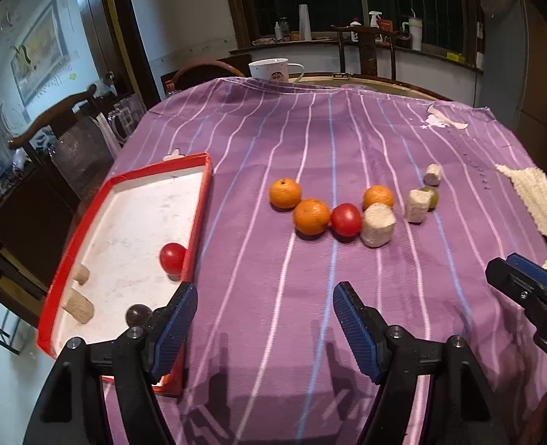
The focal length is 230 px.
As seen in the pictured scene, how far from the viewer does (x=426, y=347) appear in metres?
0.064

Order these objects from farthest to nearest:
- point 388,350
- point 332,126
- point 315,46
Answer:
point 315,46
point 332,126
point 388,350

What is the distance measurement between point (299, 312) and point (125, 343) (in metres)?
0.139

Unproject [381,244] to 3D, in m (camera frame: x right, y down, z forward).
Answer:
(0.102, 0.021, 0.202)

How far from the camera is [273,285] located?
0.639 ft

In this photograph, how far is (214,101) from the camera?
19.36 inches

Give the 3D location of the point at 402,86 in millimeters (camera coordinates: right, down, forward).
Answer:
(499, -519, 669)

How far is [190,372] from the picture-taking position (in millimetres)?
147

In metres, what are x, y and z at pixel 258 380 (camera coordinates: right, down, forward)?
(-0.010, 0.116, 0.140)

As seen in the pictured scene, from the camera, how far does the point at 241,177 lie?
0.994 ft

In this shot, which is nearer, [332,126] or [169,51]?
[332,126]

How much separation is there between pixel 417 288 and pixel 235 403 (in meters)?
0.174

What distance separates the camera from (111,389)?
130mm

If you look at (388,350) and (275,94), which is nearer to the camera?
(388,350)

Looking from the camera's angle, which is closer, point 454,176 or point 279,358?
point 279,358

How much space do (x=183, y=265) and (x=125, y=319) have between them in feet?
0.248

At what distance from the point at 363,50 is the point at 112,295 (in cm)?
166.1

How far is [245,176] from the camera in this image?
0.303m

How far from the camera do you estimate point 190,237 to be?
0.673 feet

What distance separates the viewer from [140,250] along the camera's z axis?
9.45 inches

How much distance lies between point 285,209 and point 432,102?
0.561 m

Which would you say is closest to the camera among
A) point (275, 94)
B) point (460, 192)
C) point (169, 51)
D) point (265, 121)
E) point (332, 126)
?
point (460, 192)

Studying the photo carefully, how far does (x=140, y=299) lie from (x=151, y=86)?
6.002 ft
